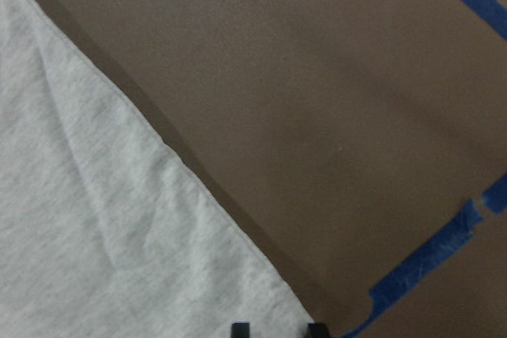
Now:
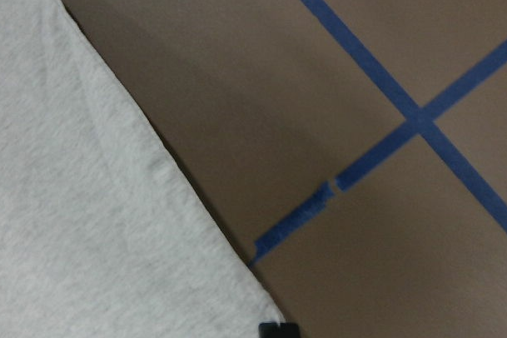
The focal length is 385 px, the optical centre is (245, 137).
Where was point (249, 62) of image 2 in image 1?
[345, 42]
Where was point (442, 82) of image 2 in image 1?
out of view
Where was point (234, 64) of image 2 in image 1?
[324, 46]
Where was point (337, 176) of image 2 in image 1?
[486, 193]
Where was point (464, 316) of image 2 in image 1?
out of view
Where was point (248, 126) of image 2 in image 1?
[349, 128]
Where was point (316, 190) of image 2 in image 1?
[456, 213]
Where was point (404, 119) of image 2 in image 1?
out of view
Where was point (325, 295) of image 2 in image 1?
out of view
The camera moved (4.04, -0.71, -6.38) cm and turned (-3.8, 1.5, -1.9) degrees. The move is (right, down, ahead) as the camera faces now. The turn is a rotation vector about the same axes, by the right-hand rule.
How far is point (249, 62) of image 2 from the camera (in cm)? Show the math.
Match in image 1: (345, 42)
Lens distortion: small
Without the rotation = (345, 42) rotated by (3.8, -1.5, 1.9) degrees = (340, 18)
Parallax in x = 340 - 249 = 91 px
Pixels from centre = 340 - 245 = 95 px
Depth = (focal length * move right - pixels from centre * move ahead) / parallax = (385 * 4.04 - 95 * (-6.38)) / 91 = (1555.4 - (-606.1)) / 91 = 2161.5 / 91 = 23.8 cm
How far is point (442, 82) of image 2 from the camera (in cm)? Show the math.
Match in image 1: out of view, so can't triangulate
Depth ≈ 22.1 cm
